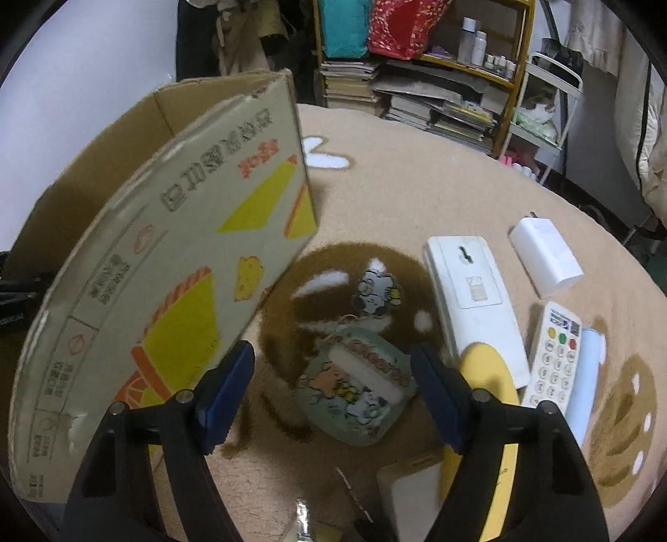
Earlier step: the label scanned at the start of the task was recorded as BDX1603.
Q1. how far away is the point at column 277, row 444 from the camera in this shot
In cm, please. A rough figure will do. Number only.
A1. 12

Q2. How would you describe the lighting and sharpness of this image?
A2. The scene is adequately lit and the nearby objects are reasonably clear.

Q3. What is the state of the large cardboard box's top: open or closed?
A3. It is open.

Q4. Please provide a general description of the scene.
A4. A dark two-fingered gripper is positioned above a beige surface with cartoon animal faces, on which lie a small patterned pouch, a remote control, a yellow object and several white items. A large printed cardboard box stands on the left. Shelves holding papers, bags and bottles are visible in the background.

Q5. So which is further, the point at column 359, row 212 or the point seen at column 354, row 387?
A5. point at column 359, row 212

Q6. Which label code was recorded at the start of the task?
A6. BDX1603

